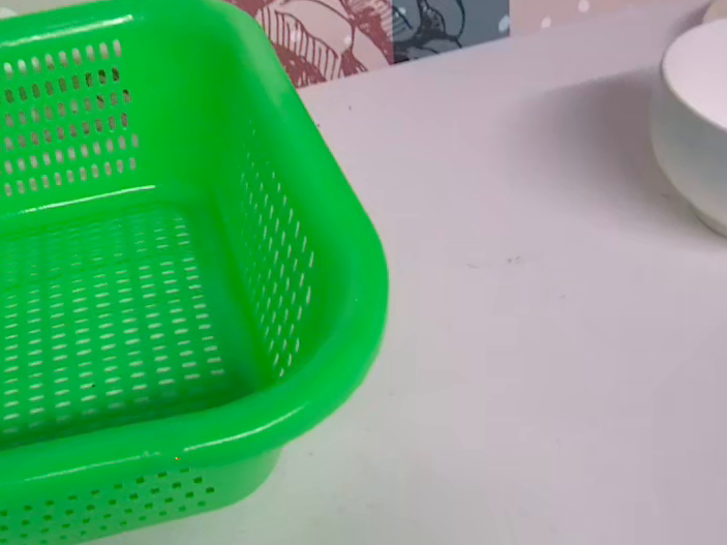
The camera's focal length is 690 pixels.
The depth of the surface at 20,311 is 12.6 inches.
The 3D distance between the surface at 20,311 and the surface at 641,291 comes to 11.5 inches.
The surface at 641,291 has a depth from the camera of 13.9 inches.
